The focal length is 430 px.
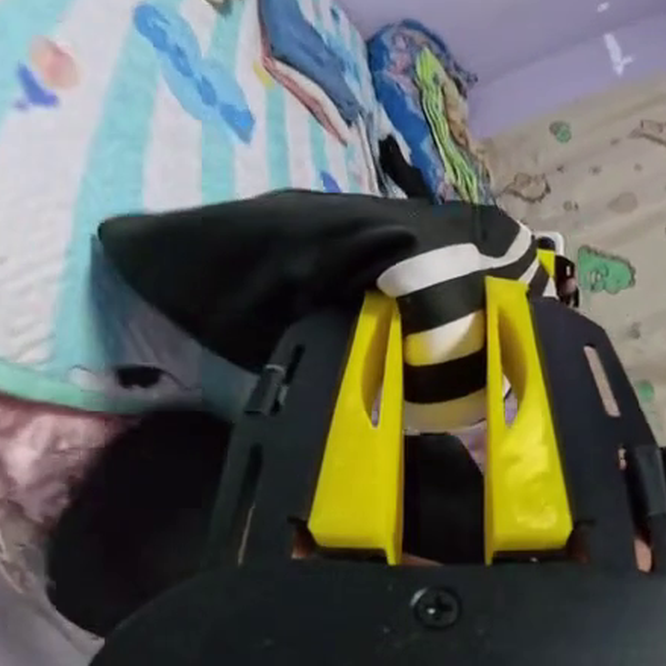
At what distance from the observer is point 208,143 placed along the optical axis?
540 millimetres

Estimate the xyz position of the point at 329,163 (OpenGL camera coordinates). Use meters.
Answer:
(-0.019, 0.387, -0.942)

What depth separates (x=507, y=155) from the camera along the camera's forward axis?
190.2cm

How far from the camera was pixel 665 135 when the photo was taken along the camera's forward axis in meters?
1.446

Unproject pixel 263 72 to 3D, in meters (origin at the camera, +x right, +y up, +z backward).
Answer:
(-0.166, 0.509, -0.764)

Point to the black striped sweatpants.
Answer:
(279, 257)

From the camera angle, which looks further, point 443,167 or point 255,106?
point 443,167

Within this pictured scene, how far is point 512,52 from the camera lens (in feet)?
6.454

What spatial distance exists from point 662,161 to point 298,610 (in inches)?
86.53

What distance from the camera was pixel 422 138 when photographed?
1.554 metres

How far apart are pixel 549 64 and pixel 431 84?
0.921 m

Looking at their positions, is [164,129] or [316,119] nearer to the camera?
[164,129]

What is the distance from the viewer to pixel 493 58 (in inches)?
79.21

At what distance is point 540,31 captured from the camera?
182.4 cm

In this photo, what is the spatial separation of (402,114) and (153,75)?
4.497 ft

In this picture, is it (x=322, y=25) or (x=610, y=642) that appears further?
(x=322, y=25)

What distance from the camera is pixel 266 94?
29.56 inches

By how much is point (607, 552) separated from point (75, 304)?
0.343 m
